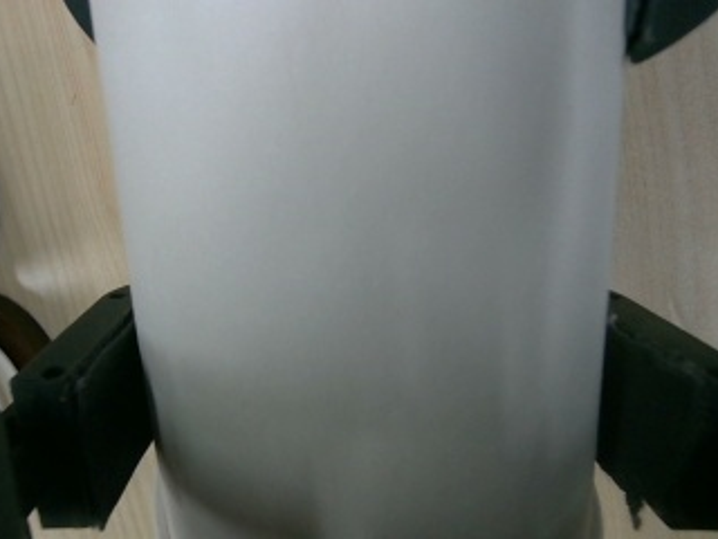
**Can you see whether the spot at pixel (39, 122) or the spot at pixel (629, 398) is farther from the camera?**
the spot at pixel (39, 122)

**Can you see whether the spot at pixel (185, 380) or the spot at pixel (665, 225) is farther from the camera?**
the spot at pixel (665, 225)

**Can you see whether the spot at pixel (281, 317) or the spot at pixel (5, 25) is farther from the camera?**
the spot at pixel (5, 25)

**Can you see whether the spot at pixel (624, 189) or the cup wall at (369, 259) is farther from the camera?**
the spot at pixel (624, 189)

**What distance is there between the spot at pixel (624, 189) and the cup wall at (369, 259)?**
~11.9 centimetres

